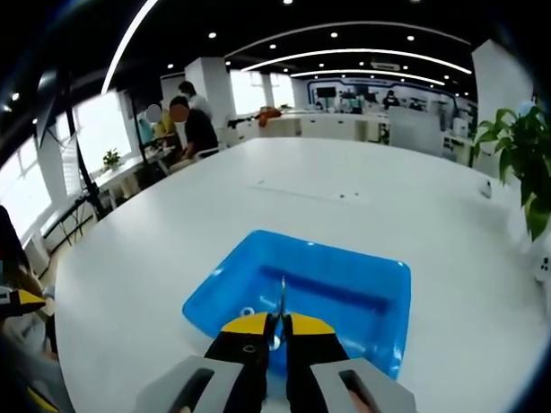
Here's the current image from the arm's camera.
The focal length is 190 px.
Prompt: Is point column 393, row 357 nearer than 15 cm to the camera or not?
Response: Yep.

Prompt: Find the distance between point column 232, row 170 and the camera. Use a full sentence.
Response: In camera coordinates, point column 232, row 170 has a depth of 58.8 cm.

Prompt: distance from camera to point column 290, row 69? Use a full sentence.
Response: Looking through the camera, point column 290, row 69 is about 509.8 cm away.

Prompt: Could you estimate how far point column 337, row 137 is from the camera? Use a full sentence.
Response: Along the camera's viewing axis, point column 337, row 137 is 230.3 cm out.

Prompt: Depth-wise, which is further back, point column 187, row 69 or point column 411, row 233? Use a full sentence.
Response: For point column 187, row 69 versus point column 411, row 233, the deeper object is point column 187, row 69.

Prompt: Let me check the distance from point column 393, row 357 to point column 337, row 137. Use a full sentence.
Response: The segment joining point column 393, row 357 and point column 337, row 137 has a length of 255.9 cm.

